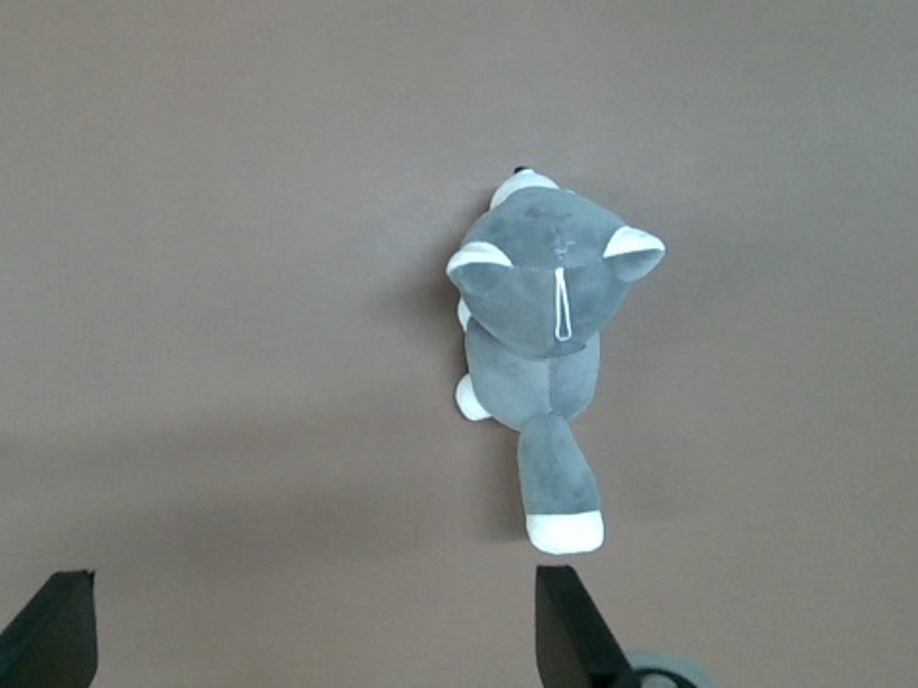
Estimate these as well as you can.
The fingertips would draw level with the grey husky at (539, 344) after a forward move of 0.338 meters.
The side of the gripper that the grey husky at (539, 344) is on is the right.
